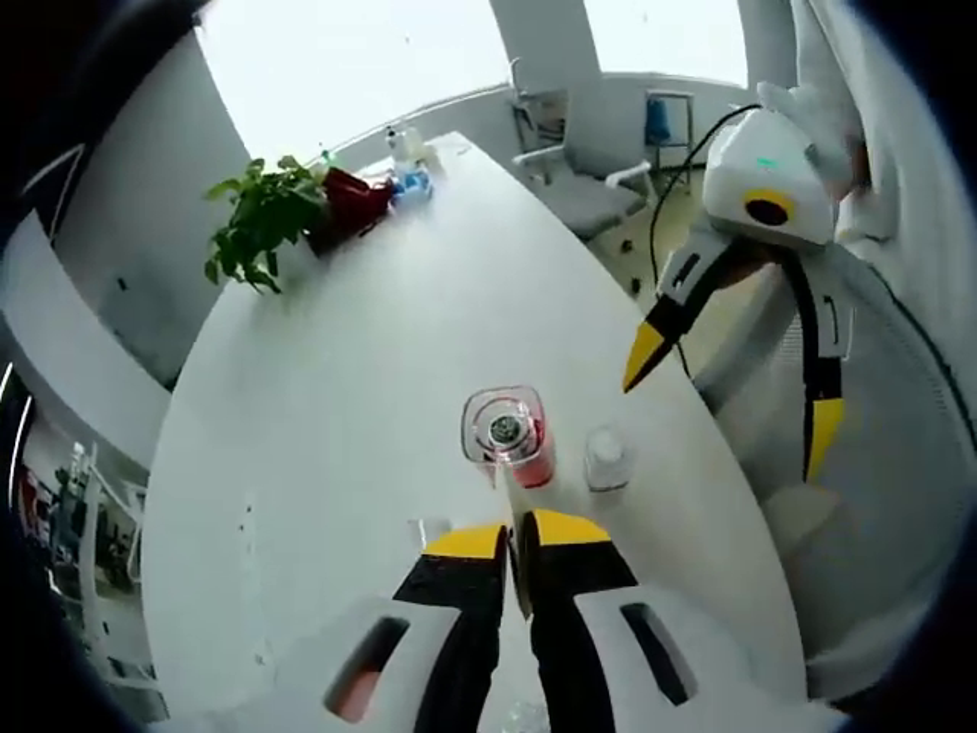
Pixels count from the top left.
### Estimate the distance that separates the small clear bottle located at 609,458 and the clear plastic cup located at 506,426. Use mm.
66 mm

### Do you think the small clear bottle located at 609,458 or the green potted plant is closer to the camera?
The small clear bottle

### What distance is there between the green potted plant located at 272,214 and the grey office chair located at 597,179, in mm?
1420 mm

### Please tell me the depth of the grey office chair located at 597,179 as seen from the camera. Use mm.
1347 mm

